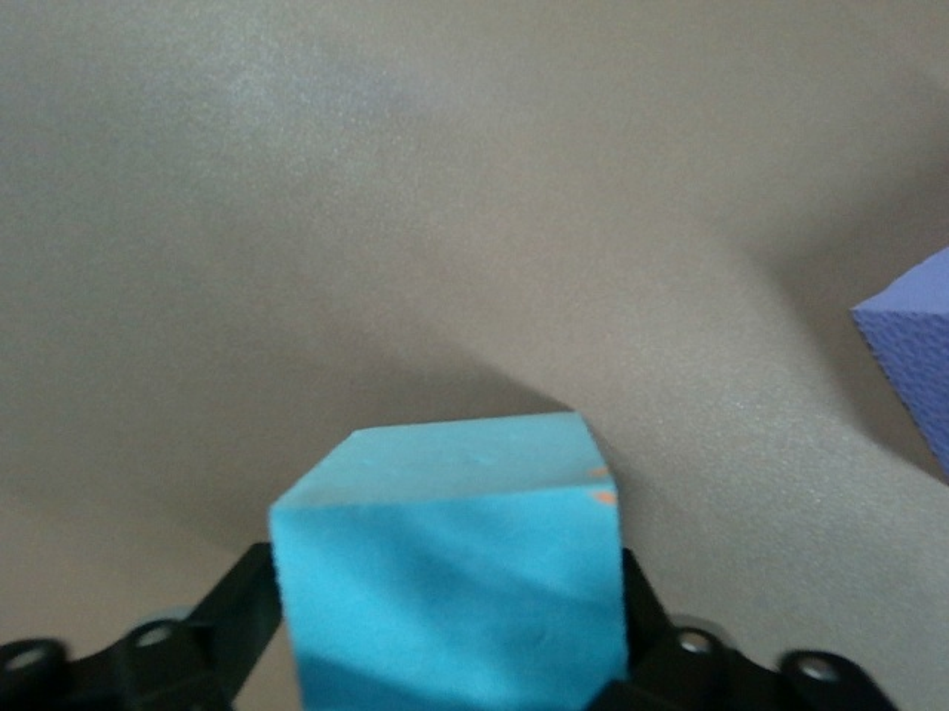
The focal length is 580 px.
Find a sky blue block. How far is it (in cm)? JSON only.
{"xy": [447, 551], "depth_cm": 9.7}
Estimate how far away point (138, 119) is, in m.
0.149
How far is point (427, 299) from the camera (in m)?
0.152
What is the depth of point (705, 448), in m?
0.154
